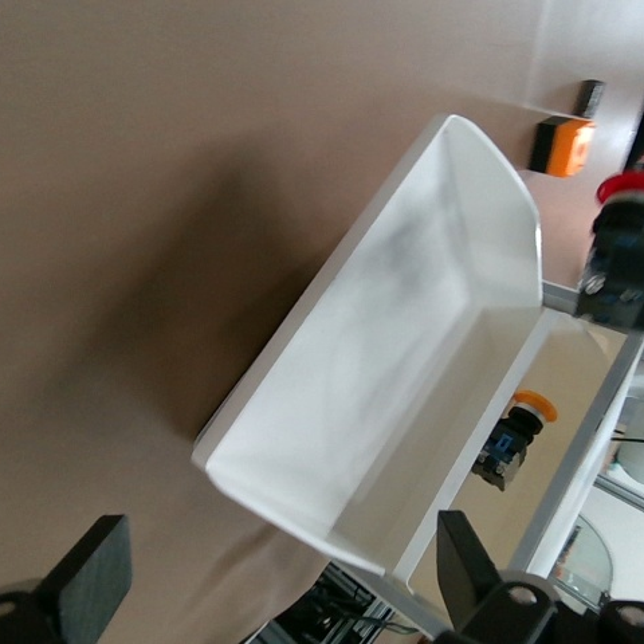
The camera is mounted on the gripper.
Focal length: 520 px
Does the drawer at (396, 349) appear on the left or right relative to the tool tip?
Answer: Right
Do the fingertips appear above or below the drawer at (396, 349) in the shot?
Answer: Below
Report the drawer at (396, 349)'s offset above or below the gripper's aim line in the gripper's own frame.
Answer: Up 2.5 centimeters
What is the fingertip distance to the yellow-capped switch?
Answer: Approximately 29.7 centimeters
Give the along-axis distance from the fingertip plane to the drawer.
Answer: Approximately 23.8 centimeters
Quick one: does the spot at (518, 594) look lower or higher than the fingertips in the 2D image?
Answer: Lower
